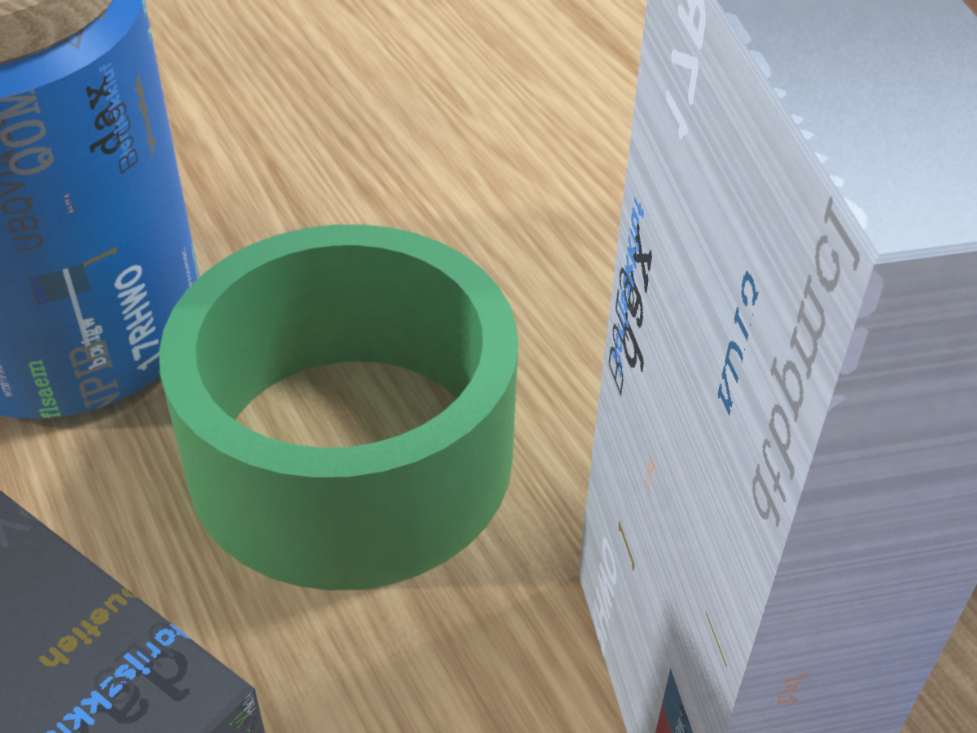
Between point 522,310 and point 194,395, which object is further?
point 522,310

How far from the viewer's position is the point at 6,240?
322mm

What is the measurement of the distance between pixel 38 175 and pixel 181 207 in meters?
0.062

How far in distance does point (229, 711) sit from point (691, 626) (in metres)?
0.100

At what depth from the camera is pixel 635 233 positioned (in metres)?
0.244

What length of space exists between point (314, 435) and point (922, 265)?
0.250m

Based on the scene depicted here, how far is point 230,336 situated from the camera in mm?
359

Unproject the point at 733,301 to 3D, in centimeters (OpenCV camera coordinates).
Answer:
(3.8, -1.0, 19.6)

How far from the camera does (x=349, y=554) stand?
0.326m

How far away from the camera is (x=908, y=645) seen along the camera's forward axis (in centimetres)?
22.1

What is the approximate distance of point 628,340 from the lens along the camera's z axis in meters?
0.260

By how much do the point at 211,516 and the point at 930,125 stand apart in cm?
22.9

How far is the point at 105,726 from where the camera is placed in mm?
175

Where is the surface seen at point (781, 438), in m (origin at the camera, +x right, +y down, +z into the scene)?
(0.043, 0.011, 0.184)

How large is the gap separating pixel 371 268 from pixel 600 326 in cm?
8.3

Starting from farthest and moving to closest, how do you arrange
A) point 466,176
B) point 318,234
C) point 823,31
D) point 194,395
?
point 466,176
point 318,234
point 194,395
point 823,31

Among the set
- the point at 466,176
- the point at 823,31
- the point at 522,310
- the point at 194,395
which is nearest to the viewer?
the point at 823,31

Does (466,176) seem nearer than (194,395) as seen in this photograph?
No

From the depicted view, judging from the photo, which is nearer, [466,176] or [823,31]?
[823,31]

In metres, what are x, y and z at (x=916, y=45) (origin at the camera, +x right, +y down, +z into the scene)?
(0.061, -0.046, 0.180)

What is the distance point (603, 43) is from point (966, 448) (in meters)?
0.377

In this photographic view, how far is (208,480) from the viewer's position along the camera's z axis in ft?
1.062

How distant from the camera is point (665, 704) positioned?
10.61 inches
